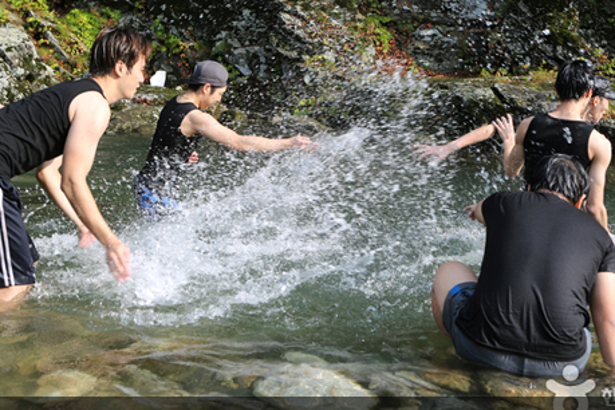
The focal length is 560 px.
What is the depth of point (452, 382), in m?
3.32
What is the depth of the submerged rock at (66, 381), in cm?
315.0
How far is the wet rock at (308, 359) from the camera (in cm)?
358.4
